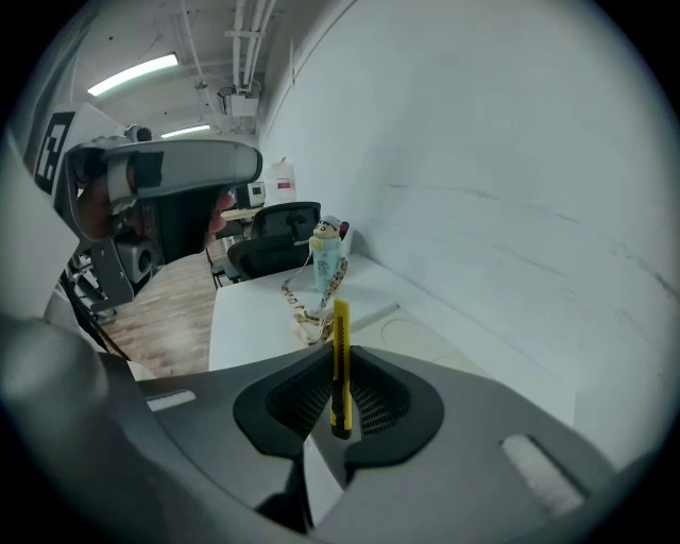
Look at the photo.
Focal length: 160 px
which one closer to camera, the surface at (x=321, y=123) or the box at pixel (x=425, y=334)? box at pixel (x=425, y=334)
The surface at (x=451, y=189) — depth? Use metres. 0.317
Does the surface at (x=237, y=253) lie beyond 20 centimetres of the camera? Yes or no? Yes
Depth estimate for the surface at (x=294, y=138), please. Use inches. 46.5
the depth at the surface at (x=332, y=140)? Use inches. 27.6
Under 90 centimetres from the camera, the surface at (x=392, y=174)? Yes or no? Yes
